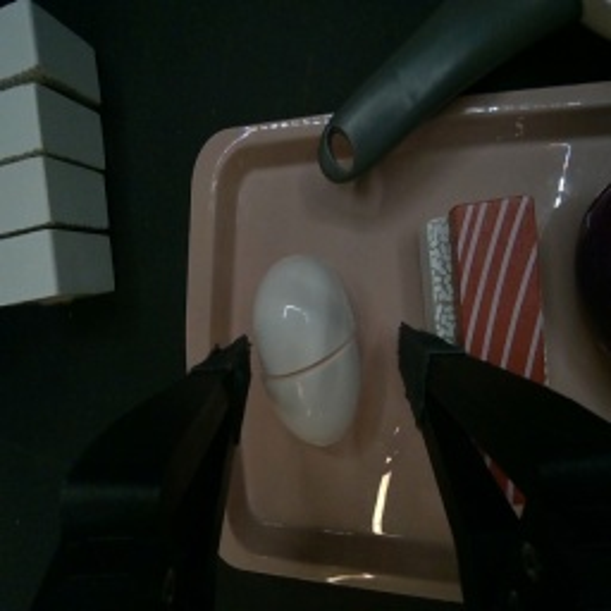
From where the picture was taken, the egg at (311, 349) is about 0.125 meters away.
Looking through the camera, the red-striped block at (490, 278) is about 0.116 meters away.
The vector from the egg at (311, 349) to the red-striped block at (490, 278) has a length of 0.059 meters.
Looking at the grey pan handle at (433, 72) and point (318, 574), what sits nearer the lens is the grey pan handle at (433, 72).
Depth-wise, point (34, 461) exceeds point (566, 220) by 0.055 meters.
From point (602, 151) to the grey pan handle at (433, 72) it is 0.067 meters.
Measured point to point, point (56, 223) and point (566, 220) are 0.192 meters apart.
